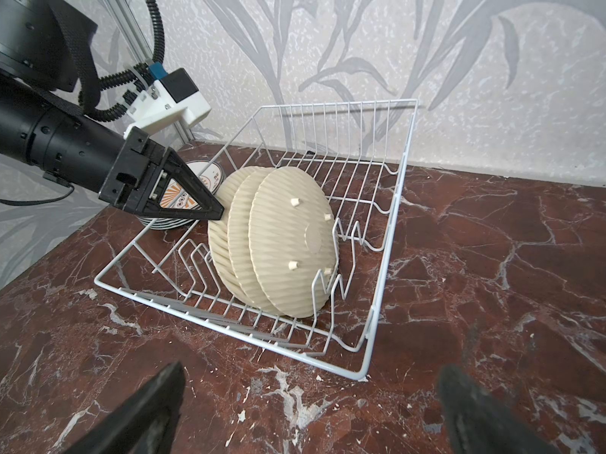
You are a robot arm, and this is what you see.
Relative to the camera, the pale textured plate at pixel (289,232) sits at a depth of 29.6 cm.
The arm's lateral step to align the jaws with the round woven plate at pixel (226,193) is 9.6 cm to the left.
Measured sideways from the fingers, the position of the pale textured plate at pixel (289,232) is 2.3 cm to the left.
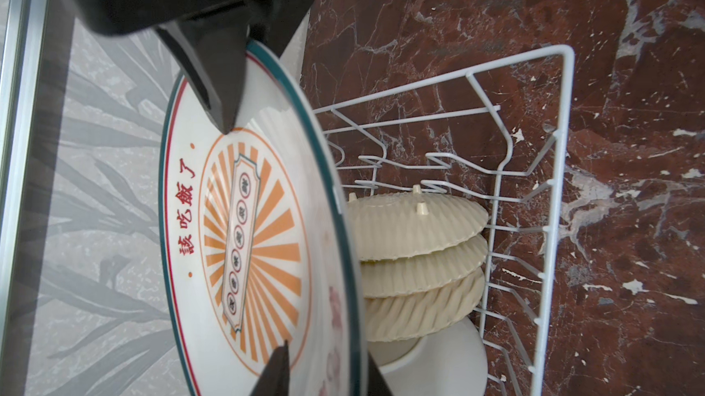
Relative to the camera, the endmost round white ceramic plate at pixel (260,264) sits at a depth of 14.2 cm.
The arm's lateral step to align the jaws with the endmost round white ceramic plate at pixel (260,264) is 3.1 cm to the left.
